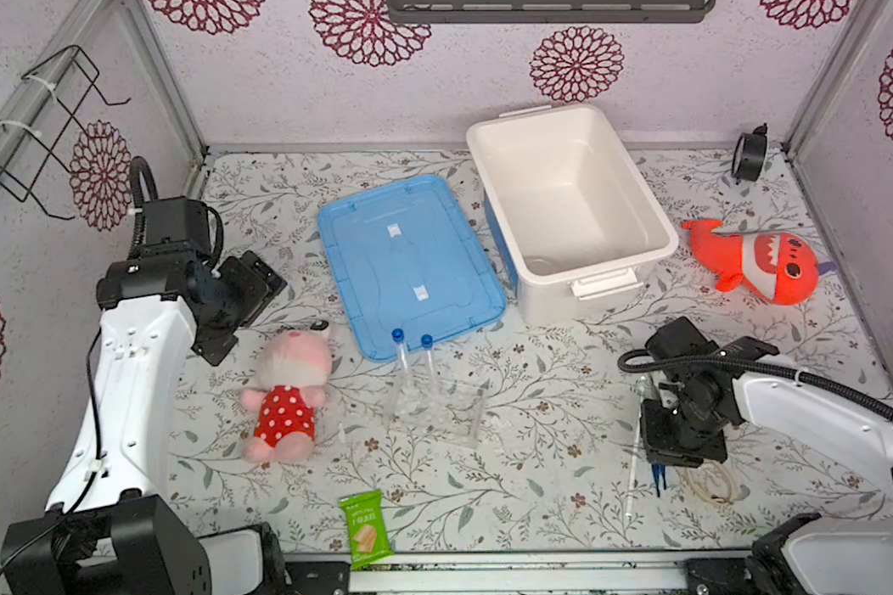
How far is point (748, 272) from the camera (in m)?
0.988
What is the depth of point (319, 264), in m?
1.067
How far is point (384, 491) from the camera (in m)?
0.837
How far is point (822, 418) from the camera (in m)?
0.532
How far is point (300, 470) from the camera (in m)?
0.850
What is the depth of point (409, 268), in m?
1.032
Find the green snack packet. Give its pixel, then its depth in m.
(369, 541), 0.786 m
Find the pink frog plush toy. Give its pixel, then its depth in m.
(289, 395), 0.857 m
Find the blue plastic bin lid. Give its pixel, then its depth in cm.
(407, 269), 103.5 cm
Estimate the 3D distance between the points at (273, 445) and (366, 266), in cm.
32.7
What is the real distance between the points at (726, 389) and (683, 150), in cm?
71.1
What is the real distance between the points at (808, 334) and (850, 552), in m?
0.469
